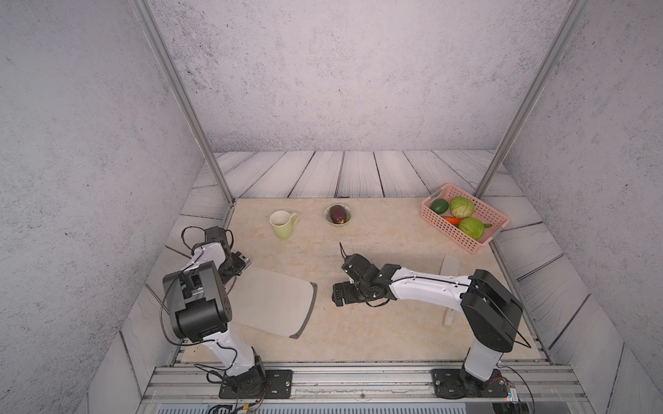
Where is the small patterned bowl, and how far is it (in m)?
(338, 215), 1.089 m
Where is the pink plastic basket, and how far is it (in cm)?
(483, 211), 111.3 cm
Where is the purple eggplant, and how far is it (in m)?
(338, 213), 1.100 m
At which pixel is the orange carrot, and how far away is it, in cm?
(452, 220), 111.3 cm
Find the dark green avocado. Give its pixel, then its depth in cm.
(439, 206), 115.1 cm
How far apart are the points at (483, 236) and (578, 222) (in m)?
0.308
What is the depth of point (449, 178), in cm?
118.8
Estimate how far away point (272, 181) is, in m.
1.198
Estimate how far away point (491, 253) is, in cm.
104.6
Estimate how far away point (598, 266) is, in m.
0.686
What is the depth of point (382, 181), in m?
1.203
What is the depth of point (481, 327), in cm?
46.9
